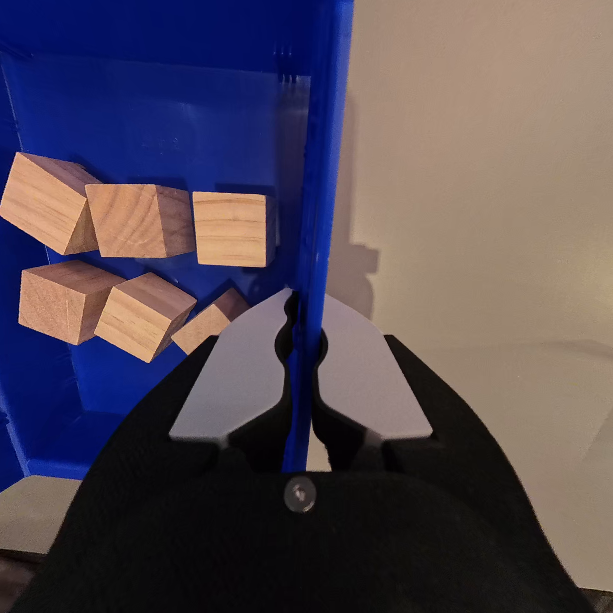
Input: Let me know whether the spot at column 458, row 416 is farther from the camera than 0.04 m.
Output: yes
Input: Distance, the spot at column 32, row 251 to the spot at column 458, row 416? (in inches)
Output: That's roughly 10.4 in.
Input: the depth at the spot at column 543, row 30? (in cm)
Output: About 14.5 cm from the camera.
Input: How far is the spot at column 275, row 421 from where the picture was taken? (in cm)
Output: Depth: 7.1 cm.
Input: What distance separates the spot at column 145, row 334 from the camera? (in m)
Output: Roughly 0.167 m from the viewpoint.
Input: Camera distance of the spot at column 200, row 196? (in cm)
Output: It's 13.9 cm away.
